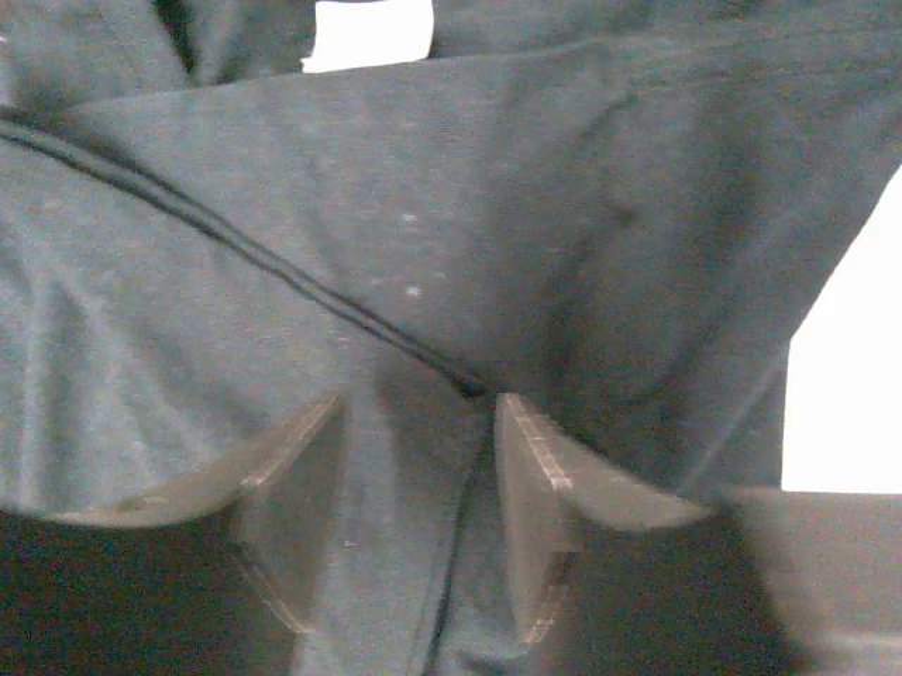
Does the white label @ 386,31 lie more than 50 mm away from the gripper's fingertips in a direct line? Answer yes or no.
yes
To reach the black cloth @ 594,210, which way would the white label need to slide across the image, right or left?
right
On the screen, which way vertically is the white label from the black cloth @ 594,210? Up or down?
up
